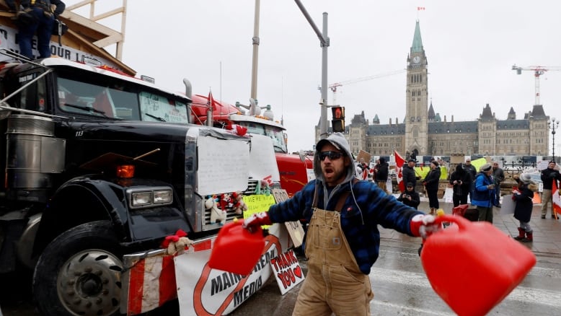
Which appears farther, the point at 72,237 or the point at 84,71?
the point at 84,71

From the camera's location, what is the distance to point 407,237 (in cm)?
905

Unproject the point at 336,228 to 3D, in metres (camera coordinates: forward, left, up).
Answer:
(2.51, -0.39, -0.49)

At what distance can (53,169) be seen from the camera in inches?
161

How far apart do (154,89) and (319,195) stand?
3.63 meters

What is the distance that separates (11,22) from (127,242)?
5.05m

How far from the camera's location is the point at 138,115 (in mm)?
4950

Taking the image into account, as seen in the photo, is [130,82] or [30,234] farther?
[130,82]

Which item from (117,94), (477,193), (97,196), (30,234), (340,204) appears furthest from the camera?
(477,193)

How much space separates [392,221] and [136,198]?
229 cm

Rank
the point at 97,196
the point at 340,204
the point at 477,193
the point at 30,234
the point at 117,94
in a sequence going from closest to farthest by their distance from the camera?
the point at 340,204, the point at 97,196, the point at 30,234, the point at 117,94, the point at 477,193

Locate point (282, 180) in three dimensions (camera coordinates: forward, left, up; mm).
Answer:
(7925, -40, -498)

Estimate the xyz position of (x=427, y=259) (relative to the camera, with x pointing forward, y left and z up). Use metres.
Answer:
(2.00, -0.81, -0.56)

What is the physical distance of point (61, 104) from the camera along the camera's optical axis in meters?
4.42

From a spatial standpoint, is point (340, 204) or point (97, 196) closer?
point (340, 204)

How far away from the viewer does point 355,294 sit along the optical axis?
2.51m

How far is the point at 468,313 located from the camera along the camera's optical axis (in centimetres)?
180

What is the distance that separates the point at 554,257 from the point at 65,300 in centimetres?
846

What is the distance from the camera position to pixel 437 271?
194 centimetres

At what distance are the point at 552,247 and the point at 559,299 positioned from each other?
3.98 metres

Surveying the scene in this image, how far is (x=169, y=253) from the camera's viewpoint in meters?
3.24

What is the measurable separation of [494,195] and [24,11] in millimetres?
10788

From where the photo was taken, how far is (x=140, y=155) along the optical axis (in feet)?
12.9
